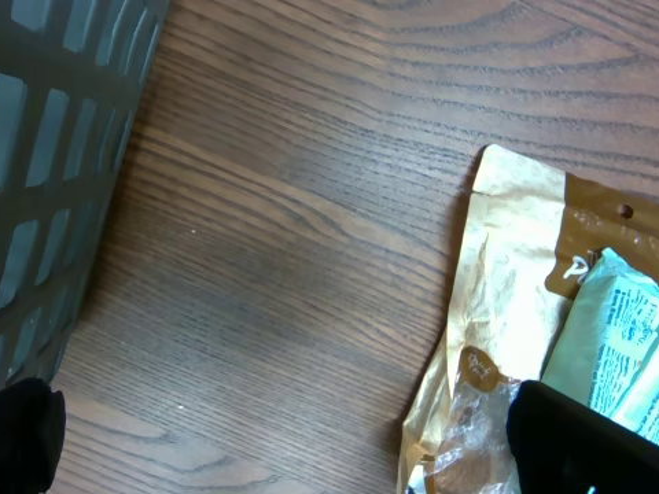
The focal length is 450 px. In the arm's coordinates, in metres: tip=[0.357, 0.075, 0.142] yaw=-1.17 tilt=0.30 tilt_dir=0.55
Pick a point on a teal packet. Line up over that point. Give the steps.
Teal packet: at (628, 357)
Spot straight below the gripper: (281, 264)
Gap right in the image ≈ 0.155 m
Gap up in the image ≈ -0.027 m
Image right, in the arm's axes = (cos(yaw), sin(yaw)) = (cos(-1.17), sin(-1.17)) = (0.390, -0.921)
Image up, in the arm's axes = (-sin(yaw), cos(yaw)) = (0.921, 0.390)
Move = gap right × image right + gap up × image up = 0.155 × (0.390, -0.921) + (-0.027) × (0.921, 0.390) = (0.036, -0.153) m
New position = tip + move = (0.357, 0.075) + (0.036, -0.153) = (0.393, -0.078) m
Distance to move = √(0.036² + (-0.153)²) = 0.157 m
Lined up to begin with (within 0.02 m)? 0.157 ≥ 0.02, so no
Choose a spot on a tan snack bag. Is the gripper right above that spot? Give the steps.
Tan snack bag: at (548, 217)
Spot straight below the gripper: (281, 264)
Gap right in the image ≈ 0.130 m
Gap up in the image ≈ 0.031 m
Image right, in the arm's axes = (cos(yaw), sin(yaw)) = (cos(-1.17), sin(-1.17)) = (0.390, -0.921)
Image up, in the arm's axes = (-sin(yaw), cos(yaw)) = (0.921, 0.390)
Move = gap right × image right + gap up × image up = 0.130 × (0.390, -0.921) + 0.031 × (0.921, 0.390) = (0.079, -0.108) m
New position = tip + move = (0.357, 0.075) + (0.079, -0.108) = (0.436, -0.033) m
Distance to move = √(0.079² + (-0.108)²) = 0.134 m
Lined up (within 0.02 m)? 0.134 ≥ 0.02, so no
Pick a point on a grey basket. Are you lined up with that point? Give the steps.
Grey basket: at (14, 173)
Spot straight below the gripper: (281, 264)
Gap right in the image ≈ -0.074 m
Gap up in the image ≈ 0.049 m
Image right, in the arm's axes = (cos(yaw), sin(yaw)) = (cos(-1.17), sin(-1.17)) = (0.390, -0.921)
Image up, in the arm's axes = (-sin(yaw), cos(yaw)) = (0.921, 0.390)
Move = gap right × image right + gap up × image up = -0.074 × (0.390, -0.921) + 0.049 × (0.921, 0.390) = (0.016, 0.087) m
New position = tip + move = (0.357, 0.075) + (0.016, 0.087) = (0.373, 0.162) m
Distance to move = √(0.016² + 0.087²) = 0.088 m
Lined up (within 0.02 m)? 0.088 ≥ 0.02, so no
